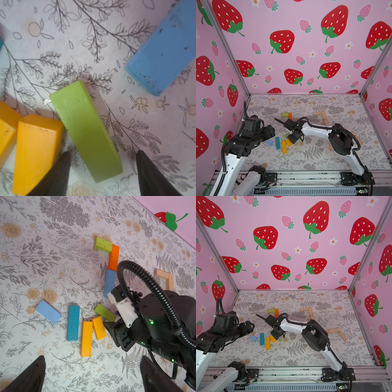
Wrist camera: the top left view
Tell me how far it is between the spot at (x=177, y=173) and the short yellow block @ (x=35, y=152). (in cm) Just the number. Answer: 12.4
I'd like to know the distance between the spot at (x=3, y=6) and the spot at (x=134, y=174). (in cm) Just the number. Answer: 16.3
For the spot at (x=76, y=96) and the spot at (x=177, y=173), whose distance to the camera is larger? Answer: spot at (x=177, y=173)
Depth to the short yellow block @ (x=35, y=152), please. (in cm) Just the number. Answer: 8.5
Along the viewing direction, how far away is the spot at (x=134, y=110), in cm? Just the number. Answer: 8.9
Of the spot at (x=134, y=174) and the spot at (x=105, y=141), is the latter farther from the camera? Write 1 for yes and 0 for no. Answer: 0
